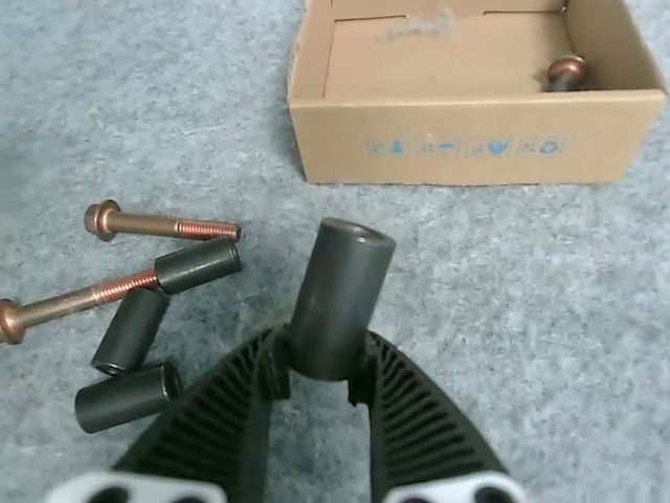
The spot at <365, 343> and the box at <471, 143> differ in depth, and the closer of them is the spot at <365, 343>.
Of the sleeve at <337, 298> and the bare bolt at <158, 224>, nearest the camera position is the sleeve.
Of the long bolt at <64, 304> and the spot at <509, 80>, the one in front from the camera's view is the long bolt at <64, 304>.
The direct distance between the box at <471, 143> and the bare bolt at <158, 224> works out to 151 millimeters.
